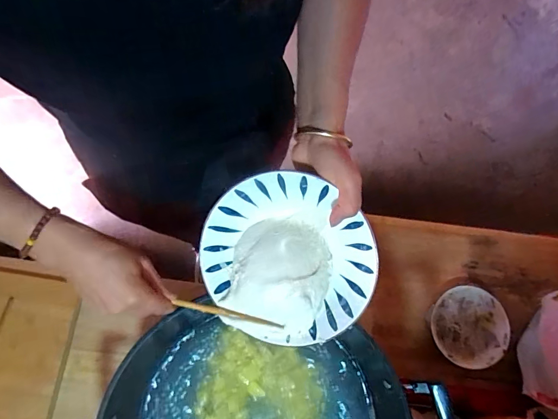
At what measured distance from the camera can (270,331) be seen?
0.42 m

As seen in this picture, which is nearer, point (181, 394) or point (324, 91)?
point (324, 91)

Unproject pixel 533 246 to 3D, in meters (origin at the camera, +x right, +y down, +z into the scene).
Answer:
(0.661, 0.097, 0.952)

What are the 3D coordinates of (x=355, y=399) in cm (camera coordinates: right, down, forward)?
(10.9, 26.9, 51.9)

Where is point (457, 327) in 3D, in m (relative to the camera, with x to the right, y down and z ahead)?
(0.416, 0.275, 0.854)

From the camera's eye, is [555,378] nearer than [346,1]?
No

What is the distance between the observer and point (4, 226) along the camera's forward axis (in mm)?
335

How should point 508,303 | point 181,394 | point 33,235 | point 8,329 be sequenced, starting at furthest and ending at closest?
point 508,303
point 8,329
point 181,394
point 33,235

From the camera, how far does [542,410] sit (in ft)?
2.75

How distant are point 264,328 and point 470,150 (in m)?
1.54

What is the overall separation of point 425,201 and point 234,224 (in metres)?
1.27

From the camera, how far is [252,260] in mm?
416

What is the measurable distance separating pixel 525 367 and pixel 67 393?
933 mm

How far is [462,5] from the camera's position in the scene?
1.79m

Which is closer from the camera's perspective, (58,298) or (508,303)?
(58,298)

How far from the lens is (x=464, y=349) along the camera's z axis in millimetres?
844

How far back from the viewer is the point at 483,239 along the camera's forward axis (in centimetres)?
95.5

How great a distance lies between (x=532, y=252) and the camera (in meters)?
0.94

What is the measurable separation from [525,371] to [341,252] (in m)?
0.69

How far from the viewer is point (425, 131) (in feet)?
5.42

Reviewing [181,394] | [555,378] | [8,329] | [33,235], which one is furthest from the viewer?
[555,378]

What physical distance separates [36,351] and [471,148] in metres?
1.69

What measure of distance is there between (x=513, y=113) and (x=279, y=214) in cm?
180.0
